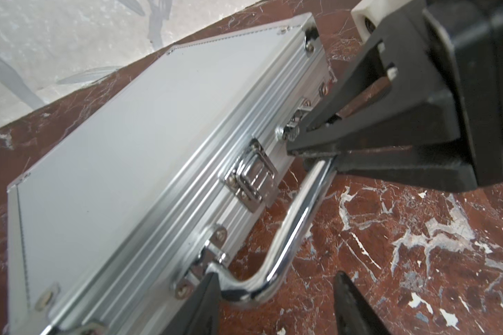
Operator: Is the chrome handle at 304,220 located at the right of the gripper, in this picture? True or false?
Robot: True
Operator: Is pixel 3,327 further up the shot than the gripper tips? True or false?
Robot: False.
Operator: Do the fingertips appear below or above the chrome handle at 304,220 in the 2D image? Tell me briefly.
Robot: The fingertips appear below the chrome handle at 304,220 in the 2D image.
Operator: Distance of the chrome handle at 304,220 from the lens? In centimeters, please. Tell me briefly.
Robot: Roughly 10.6 cm from the viewpoint.
